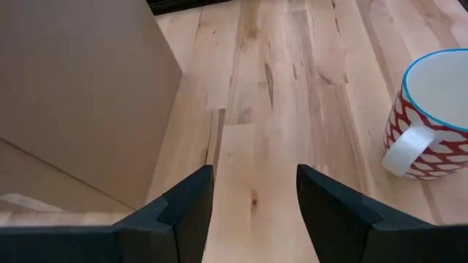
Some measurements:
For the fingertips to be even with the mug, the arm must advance 7.7 cm.
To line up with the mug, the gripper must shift right.
